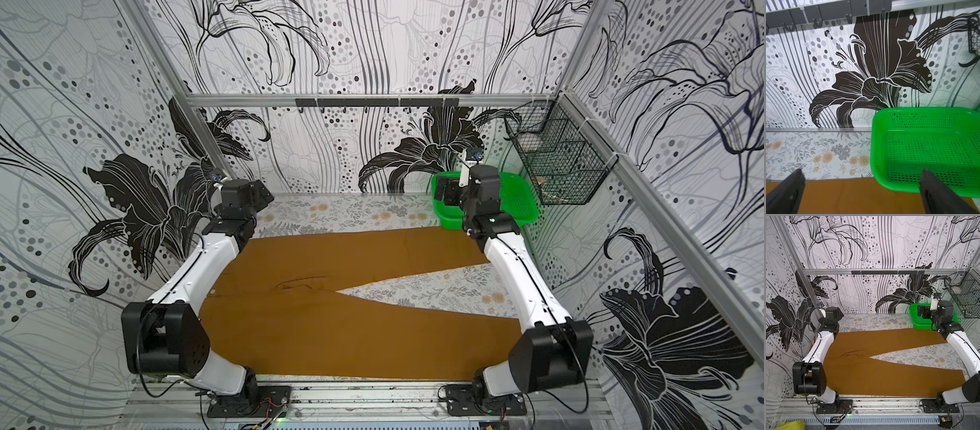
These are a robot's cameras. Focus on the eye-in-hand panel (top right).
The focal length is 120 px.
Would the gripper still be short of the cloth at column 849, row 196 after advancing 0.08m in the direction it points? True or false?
True.

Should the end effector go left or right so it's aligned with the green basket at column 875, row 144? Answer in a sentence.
With respect to the fingers, the green basket at column 875, row 144 is located on the right.

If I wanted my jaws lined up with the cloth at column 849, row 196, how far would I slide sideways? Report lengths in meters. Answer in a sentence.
Compared with the fingertips, the cloth at column 849, row 196 sits off to the side by 0.039m to the left.

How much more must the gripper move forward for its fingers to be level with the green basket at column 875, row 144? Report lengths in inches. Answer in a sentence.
The forward distance from the fingertips along the approach axis to the green basket at column 875, row 144 is 9.0in.

